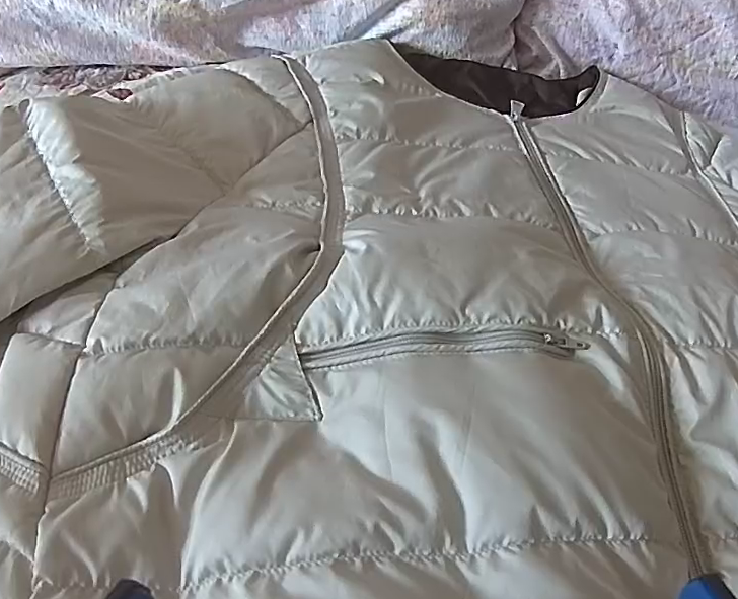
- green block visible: no
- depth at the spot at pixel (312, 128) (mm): 430
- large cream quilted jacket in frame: yes
